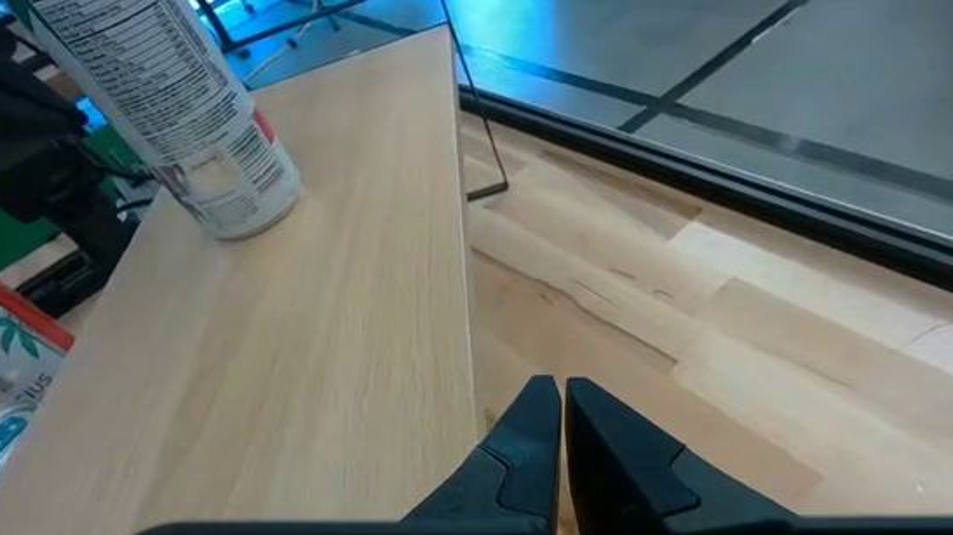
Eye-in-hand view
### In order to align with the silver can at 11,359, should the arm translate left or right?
Left, I think.

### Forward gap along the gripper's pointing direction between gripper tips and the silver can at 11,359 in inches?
Around 7.5 inches forward.

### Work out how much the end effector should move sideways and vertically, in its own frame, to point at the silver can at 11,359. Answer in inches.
It's 11.7 inches left and 3.3 inches down in the gripper's frame.

